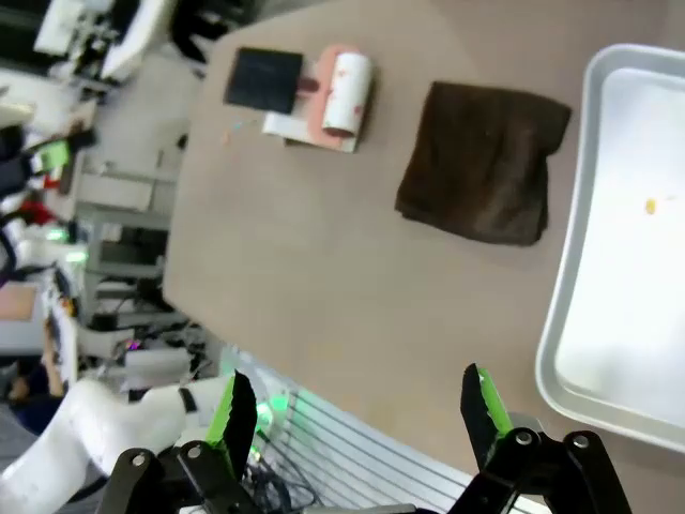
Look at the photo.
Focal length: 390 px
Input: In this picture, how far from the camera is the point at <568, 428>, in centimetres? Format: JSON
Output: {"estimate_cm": 31.2}
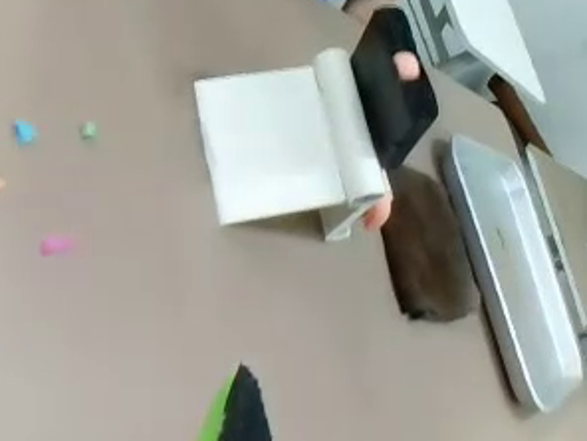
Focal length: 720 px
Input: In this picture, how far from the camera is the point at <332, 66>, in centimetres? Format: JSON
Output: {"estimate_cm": 49.2}
